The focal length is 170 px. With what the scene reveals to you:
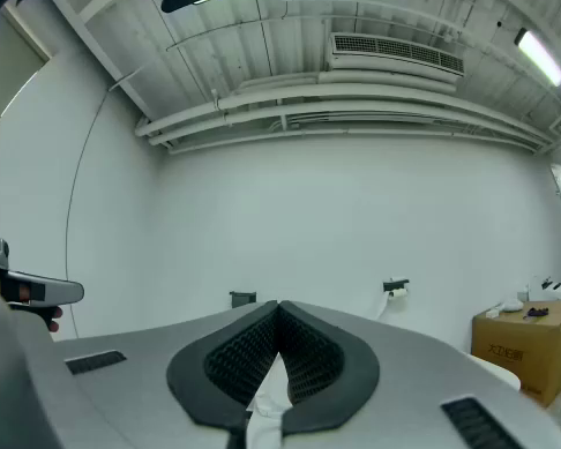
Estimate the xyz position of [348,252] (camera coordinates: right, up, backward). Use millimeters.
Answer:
(509, -212, -1254)

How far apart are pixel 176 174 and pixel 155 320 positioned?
147.4cm

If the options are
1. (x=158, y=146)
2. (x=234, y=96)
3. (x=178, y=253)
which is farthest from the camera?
(x=158, y=146)

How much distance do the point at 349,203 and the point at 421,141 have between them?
46.94 inches

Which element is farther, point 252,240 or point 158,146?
point 158,146

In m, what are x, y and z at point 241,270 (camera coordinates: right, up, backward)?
(-0.301, -0.362, -1.315)

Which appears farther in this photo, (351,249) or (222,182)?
(222,182)

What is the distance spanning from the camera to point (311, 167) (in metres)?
1.488

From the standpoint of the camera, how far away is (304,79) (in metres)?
1.188

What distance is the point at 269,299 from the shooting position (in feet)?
4.038

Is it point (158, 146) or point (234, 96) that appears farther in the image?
point (158, 146)

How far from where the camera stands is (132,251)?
52.72 inches

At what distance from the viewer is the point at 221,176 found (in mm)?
1587

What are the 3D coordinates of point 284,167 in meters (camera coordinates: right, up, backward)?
(0.037, 0.514, -1.522)

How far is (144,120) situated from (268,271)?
190.4cm

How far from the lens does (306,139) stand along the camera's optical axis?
5.209 feet

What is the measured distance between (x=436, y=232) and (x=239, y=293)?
1.672m

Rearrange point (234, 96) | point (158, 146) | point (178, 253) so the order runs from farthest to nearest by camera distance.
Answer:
point (158, 146) → point (178, 253) → point (234, 96)

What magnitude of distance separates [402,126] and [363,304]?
1.752 m

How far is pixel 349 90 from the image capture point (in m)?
1.089

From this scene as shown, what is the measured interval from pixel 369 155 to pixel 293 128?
2.541ft

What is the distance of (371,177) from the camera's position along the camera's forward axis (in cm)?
139.7

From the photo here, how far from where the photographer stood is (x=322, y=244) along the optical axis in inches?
51.02
